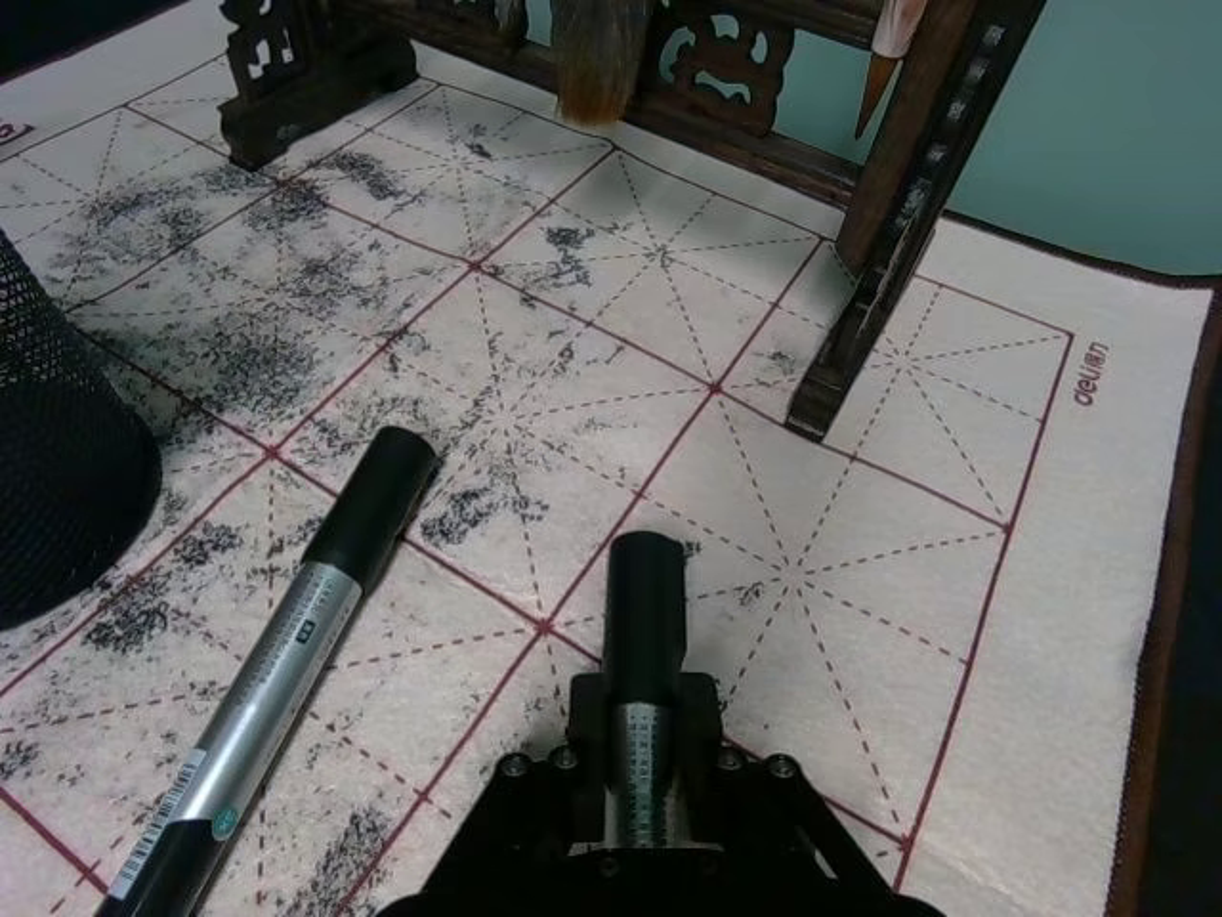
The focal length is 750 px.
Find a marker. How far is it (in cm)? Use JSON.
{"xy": [167, 870], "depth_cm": 14.6}
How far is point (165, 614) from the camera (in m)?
0.191
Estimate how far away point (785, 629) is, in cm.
19.7
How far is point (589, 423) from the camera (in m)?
0.235
